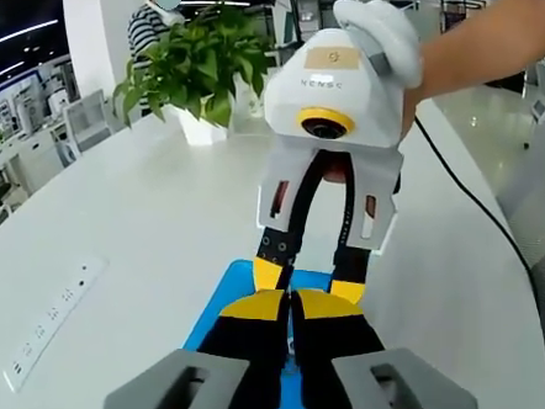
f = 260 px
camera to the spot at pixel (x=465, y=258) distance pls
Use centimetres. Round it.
It's about 25 centimetres away.

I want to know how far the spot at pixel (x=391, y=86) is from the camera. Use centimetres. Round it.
The spot at pixel (x=391, y=86) sits about 11 centimetres away.

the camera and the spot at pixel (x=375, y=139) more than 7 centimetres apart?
yes

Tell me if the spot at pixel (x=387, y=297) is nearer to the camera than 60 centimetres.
yes

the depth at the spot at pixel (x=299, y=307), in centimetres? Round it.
10 centimetres, roughly.

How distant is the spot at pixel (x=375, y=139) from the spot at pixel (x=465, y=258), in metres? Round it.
~0.24 metres

